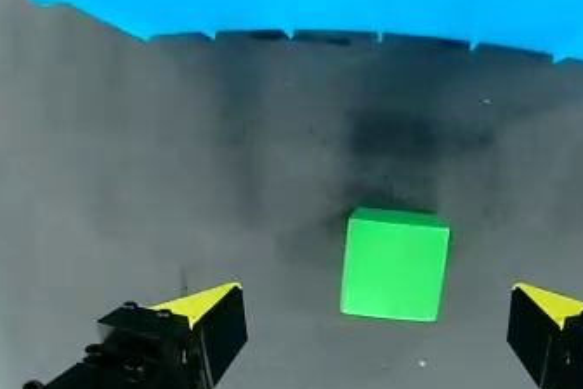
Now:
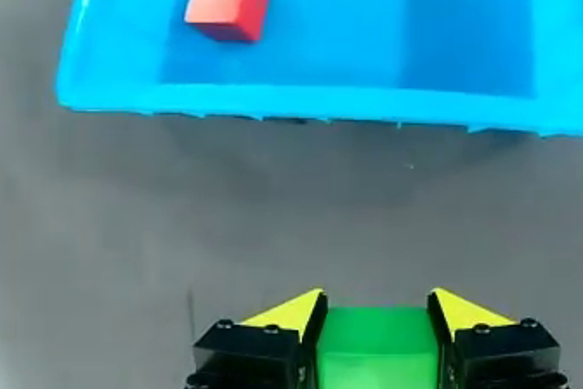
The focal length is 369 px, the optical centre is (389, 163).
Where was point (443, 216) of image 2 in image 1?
[522, 164]
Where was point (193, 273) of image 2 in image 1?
[186, 241]
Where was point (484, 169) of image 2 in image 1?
[569, 108]
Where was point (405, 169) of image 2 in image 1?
[476, 102]
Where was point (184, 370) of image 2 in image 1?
hidden
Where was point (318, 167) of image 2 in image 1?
[363, 96]
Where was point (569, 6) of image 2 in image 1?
out of view
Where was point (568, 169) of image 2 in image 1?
out of view
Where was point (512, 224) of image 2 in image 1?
out of view
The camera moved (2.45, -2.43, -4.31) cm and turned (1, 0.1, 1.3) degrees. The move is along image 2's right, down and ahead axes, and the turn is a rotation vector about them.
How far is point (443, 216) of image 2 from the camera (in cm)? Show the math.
In image 1: (522, 164)
Lens distortion: too large to triangulate
Estimated depth ~ 17.8 cm
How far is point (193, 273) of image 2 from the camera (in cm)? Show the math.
In image 1: (186, 241)
Lens distortion: too large to triangulate
Estimated depth ~ 17.7 cm
